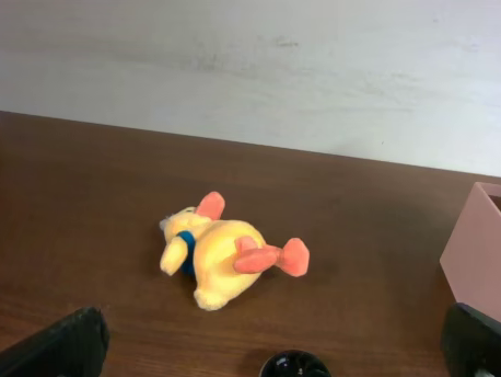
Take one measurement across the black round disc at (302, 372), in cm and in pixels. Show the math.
Actual span ≈ 4.7 cm
Edges: (260, 372), (328, 372)
Apparent span = 328 − 260 = 68 px
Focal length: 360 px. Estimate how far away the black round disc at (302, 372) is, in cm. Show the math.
Distance from the camera = focal length × actual span / apparent span = 360 × 4.7 / 68 = 24.9 cm
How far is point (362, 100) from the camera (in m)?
0.57
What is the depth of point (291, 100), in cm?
58.2
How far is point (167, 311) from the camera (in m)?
0.30
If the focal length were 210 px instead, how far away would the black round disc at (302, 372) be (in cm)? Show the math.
Distance from the camera = focal length × actual span / apparent span = 210 × 4.7 / 68 = 14.5 cm
